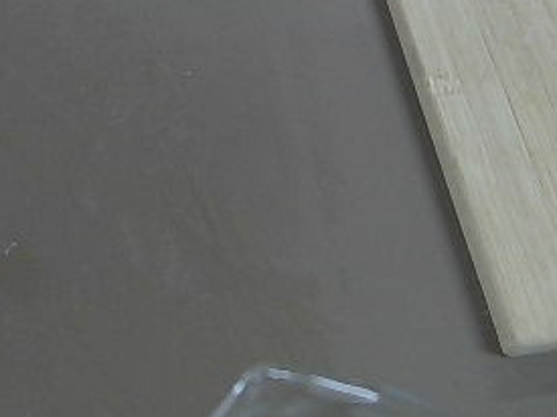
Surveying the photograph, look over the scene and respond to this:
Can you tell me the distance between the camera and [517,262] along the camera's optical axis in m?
0.456

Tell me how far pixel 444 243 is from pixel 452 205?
0.023m

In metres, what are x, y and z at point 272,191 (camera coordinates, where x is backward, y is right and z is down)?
(-0.480, -0.003, -0.009)

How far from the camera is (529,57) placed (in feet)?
1.696

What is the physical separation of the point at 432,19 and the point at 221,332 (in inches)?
8.49

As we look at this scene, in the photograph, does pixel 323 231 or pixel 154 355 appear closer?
pixel 154 355

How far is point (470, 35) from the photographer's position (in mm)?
521

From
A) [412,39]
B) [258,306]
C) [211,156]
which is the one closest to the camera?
[258,306]

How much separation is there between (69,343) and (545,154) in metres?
0.254

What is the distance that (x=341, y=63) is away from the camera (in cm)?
52.3

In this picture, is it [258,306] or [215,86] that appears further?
[215,86]

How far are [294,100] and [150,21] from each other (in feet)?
0.314

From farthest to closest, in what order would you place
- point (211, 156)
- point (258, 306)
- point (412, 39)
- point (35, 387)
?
point (412, 39) → point (211, 156) → point (258, 306) → point (35, 387)

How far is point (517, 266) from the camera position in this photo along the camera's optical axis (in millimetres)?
455

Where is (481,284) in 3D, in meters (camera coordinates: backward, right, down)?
(-0.462, 0.097, 0.036)

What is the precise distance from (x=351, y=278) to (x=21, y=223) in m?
0.163

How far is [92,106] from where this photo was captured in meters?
0.492

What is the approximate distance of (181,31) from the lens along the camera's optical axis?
0.522 m

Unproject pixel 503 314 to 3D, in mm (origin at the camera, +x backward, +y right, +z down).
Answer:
(-446, 103, 48)

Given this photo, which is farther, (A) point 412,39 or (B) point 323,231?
(A) point 412,39

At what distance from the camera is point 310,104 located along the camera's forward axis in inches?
19.99

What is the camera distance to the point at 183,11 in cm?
52.9

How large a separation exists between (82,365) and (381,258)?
152mm
